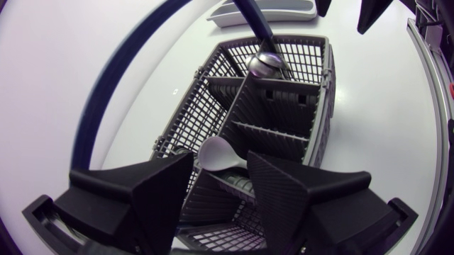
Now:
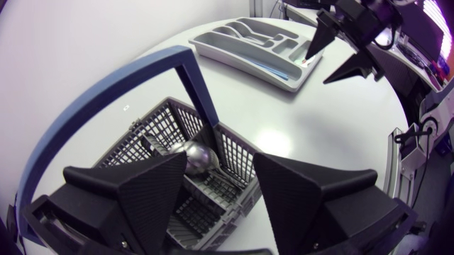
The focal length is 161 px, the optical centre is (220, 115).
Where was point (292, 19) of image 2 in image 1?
out of view
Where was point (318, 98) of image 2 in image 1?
[335, 18]
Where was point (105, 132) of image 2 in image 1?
[161, 118]
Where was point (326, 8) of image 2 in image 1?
out of view
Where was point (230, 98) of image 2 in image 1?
hidden
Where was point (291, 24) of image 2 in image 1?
out of view
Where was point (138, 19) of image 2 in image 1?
hidden
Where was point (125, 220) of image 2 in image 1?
on the gripper
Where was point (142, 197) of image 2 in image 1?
on the gripper
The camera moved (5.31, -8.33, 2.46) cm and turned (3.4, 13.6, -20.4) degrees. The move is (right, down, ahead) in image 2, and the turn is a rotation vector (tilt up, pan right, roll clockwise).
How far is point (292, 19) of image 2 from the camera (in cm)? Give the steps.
Match in image 1: out of view, so can't triangulate
Depth ≈ 101.1 cm
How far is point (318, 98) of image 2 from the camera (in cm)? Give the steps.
Match in image 1: (335, 18)
Lens distortion: too large to triangulate
Depth ≈ 32.2 cm
